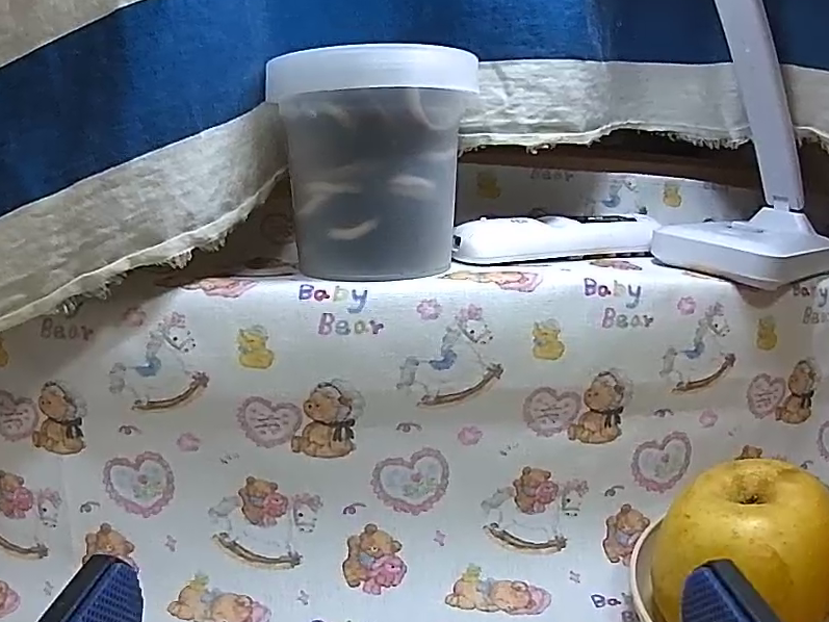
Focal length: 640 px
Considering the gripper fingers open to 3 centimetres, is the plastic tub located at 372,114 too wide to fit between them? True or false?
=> True.
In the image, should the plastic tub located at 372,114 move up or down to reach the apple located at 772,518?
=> down
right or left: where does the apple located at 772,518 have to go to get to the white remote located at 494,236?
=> left
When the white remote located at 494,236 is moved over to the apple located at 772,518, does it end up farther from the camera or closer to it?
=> closer
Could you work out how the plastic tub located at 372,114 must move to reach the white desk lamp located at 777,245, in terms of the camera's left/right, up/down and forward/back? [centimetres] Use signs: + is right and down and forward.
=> (21.5, 4.3, 3.8)
